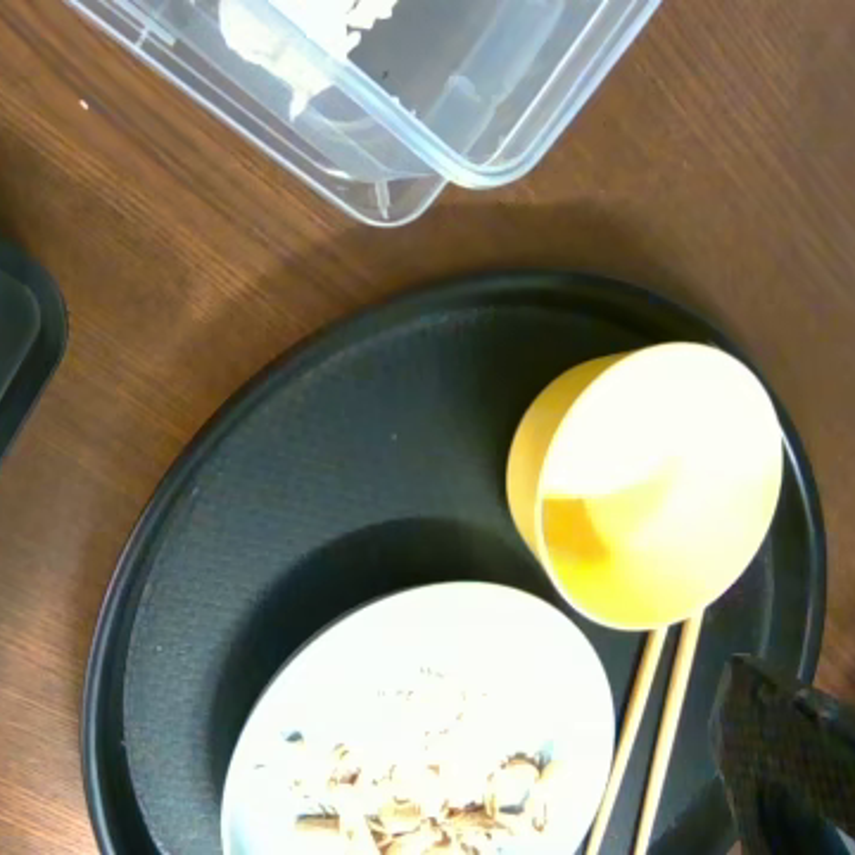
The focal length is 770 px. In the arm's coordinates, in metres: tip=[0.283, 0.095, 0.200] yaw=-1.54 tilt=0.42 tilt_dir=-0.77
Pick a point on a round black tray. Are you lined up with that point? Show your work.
Round black tray: at (326, 507)
Where the gripper would land: (173, 428)
Error right in the image ≈ 0.061 m
Error up in the image ≈ -0.036 m
Image right, in the arm's axes = (cos(yaw), sin(yaw)) = (cos(-1.54), sin(-1.54)) = (0.031, -1.000)
Image up, in the arm's axes = (-sin(yaw), cos(yaw)) = (1.000, 0.031)
Move = error right · image right + error up · image up = 0.061 · (0.031, -1.000) + (-0.036) · (1.000, 0.031) = (-0.034, -0.062) m
New position = tip + move = (0.283, 0.095) + (-0.034, -0.062) = (0.249, 0.033) m
Distance to move = √((-0.034)² + (-0.062)²) = 0.071 m
Lined up (within 0.02 m)? 0.071 ≥ 0.02, so no
